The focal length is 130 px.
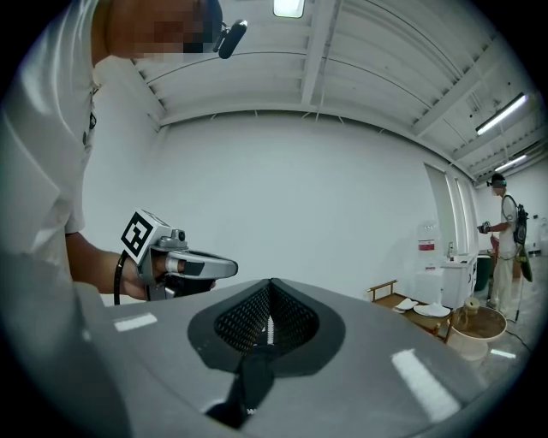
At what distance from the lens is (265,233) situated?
1.11 meters

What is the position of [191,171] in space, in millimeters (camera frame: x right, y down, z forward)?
(-899, -507, 1213)

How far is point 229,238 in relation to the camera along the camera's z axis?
110.1 centimetres

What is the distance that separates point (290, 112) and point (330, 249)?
1.68 metres

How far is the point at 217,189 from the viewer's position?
1.18 meters

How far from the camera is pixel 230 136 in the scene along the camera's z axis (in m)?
1.29

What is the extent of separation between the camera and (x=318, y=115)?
126.9 centimetres

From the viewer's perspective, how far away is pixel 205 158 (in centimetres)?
124.1

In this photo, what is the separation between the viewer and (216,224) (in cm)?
112.2

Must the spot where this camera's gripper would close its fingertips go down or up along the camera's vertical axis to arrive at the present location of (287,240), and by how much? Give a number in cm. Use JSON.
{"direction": "down", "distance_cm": 14.4}

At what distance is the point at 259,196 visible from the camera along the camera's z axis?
117.1cm

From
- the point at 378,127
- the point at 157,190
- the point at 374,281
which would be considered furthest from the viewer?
the point at 378,127

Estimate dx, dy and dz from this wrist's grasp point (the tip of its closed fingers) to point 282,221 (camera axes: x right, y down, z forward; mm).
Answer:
(86, -18, 1020)

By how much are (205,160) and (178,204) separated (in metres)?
0.55

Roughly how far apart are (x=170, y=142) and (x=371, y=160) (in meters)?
2.55

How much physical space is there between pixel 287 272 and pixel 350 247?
24.74 inches

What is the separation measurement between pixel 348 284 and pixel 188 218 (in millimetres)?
1646

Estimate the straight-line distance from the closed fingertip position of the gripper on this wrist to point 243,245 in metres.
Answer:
1.03

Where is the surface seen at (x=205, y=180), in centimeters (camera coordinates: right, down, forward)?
(-70.7, -39.0, 119.7)

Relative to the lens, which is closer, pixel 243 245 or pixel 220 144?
pixel 243 245

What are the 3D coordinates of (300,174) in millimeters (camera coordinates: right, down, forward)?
(264, -433, 1209)

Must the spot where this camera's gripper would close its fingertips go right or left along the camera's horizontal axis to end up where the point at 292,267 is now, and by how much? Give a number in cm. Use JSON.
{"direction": "right", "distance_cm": 16.4}

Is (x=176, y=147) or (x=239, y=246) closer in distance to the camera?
(x=239, y=246)

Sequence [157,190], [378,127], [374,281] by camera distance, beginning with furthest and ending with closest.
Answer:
[378,127] → [157,190] → [374,281]

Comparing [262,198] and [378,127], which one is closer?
[262,198]

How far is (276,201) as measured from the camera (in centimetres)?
116.1

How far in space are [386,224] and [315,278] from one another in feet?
3.15
